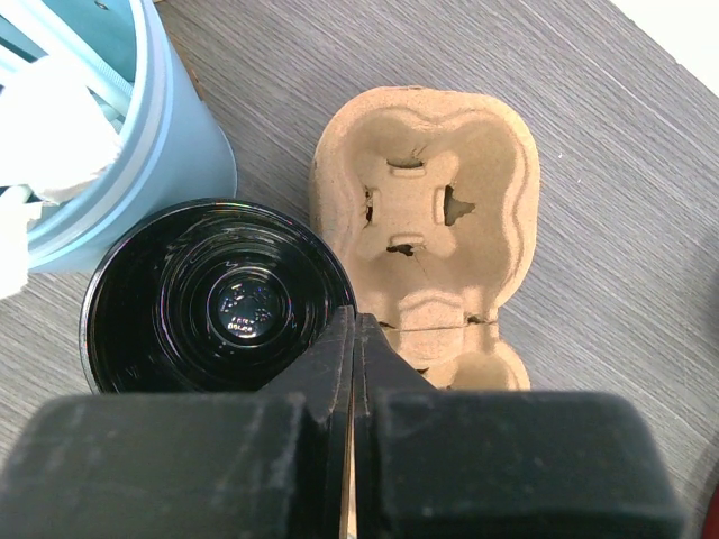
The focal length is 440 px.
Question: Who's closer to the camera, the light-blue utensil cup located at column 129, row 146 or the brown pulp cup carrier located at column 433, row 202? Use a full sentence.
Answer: Between the light-blue utensil cup located at column 129, row 146 and the brown pulp cup carrier located at column 433, row 202, the one that comes first in depth is the light-blue utensil cup.

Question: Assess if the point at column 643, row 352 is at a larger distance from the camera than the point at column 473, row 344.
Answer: yes

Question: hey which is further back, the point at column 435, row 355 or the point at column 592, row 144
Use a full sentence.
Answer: Of the pair the point at column 435, row 355 and the point at column 592, row 144, the one farther out is the point at column 592, row 144.

